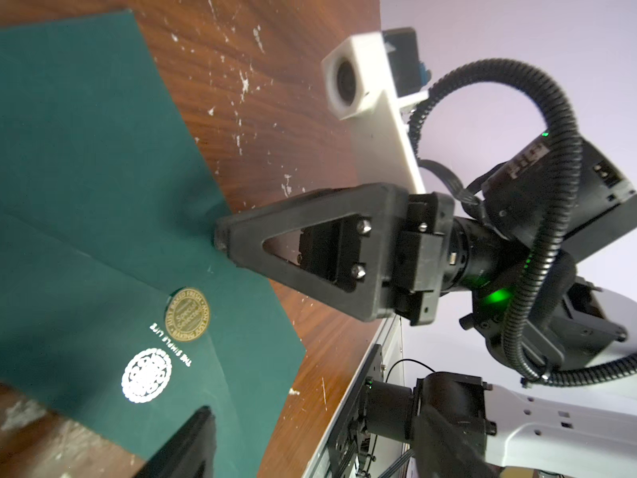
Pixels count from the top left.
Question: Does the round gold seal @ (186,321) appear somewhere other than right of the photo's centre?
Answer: Yes

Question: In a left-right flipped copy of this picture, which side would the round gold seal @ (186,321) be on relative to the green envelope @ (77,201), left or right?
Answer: Left

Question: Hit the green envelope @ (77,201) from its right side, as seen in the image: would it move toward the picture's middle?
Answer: No

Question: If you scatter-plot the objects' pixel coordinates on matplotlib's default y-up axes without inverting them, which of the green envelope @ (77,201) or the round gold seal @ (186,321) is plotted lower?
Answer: The green envelope

